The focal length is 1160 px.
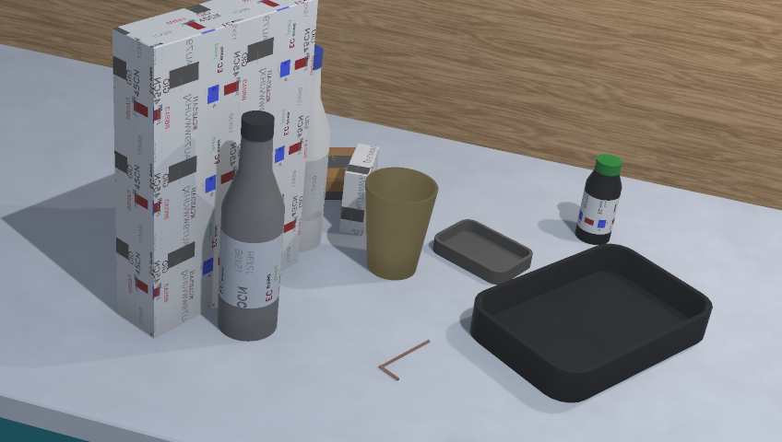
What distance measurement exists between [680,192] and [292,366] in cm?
63.8

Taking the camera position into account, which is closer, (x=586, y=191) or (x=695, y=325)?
(x=695, y=325)

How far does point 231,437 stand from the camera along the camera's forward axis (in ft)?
3.37

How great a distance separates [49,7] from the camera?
191.2 cm

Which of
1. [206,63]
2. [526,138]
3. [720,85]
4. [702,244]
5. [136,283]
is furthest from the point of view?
[526,138]

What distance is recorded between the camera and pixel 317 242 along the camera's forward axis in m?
1.31

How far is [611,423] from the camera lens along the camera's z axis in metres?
1.10

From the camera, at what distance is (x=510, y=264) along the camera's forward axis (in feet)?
4.31

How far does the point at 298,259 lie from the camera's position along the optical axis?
4.211 ft

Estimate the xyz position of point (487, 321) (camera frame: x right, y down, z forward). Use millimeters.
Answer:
(96, 101, 1165)

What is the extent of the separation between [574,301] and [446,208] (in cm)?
22.5

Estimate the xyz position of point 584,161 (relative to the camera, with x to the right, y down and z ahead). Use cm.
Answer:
(29.9, -9.2, 179.8)

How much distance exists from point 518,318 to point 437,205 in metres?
0.24

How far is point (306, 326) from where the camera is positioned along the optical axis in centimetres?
117.9

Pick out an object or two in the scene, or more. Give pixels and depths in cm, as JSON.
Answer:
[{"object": "tray", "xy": [482, 251], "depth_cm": 133.1}]

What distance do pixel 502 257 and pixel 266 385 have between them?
0.35m

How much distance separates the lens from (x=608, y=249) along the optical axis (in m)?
1.31

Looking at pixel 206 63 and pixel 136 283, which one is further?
pixel 136 283
